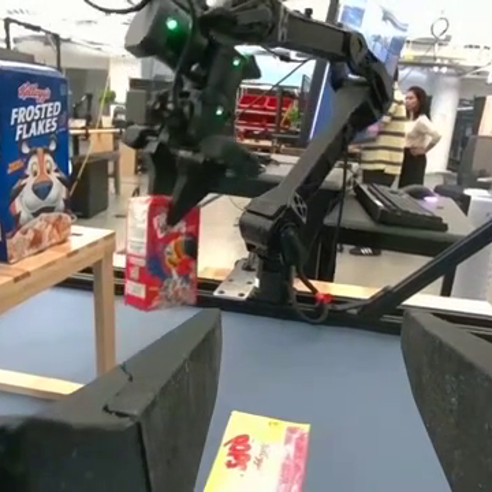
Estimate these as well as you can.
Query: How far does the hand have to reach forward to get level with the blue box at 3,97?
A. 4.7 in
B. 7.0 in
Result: B
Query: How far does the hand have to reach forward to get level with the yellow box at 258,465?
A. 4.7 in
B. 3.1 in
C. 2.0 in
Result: C
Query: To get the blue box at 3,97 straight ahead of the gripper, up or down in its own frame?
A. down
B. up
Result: B
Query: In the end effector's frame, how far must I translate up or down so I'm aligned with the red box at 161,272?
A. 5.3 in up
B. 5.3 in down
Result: B
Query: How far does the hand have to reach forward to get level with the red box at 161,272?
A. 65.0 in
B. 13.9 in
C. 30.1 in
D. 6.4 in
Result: B
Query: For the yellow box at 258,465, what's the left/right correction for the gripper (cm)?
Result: 1.6 cm left.
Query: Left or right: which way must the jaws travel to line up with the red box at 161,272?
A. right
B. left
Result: B
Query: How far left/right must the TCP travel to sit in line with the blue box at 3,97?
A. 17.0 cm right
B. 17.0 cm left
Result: B
